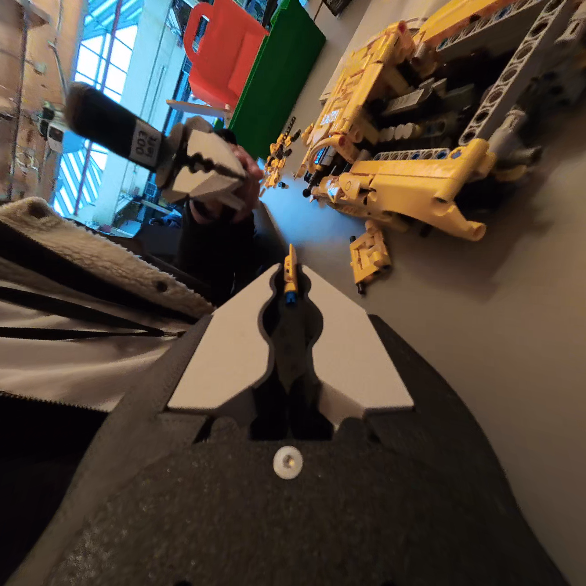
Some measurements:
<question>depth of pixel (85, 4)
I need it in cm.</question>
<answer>342.7 cm</answer>
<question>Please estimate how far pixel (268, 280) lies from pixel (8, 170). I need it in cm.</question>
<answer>597.7 cm</answer>
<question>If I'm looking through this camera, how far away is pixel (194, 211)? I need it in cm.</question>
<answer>33.2 cm</answer>
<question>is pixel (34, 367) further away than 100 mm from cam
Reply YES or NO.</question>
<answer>YES</answer>
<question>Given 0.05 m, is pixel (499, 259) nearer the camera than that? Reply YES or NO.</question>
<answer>NO</answer>
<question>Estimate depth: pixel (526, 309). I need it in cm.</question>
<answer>10.3 cm</answer>
